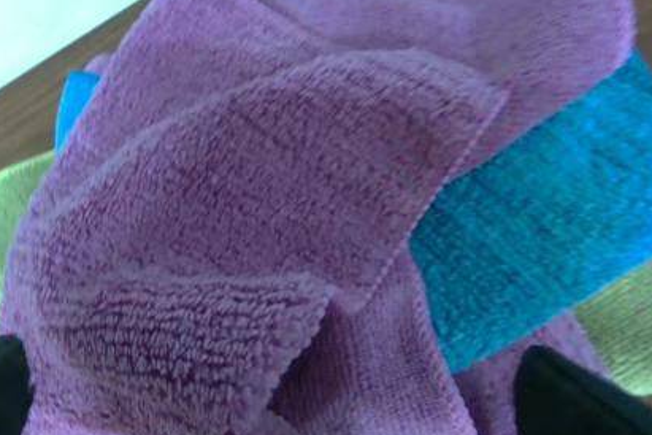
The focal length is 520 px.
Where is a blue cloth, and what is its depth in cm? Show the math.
Location: (575, 211)
Edge pixels: (524, 135), (621, 276)
Size in the image = sqrt((621 - 524)^2 + (276 - 135)^2) = 171 px
True size: about 4.4 cm
Distance = focal length * true size / size in the image = 520 * 4.4 / 171 = 13.4 cm
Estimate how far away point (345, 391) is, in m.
0.129
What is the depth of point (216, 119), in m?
0.128
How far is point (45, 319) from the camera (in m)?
0.117
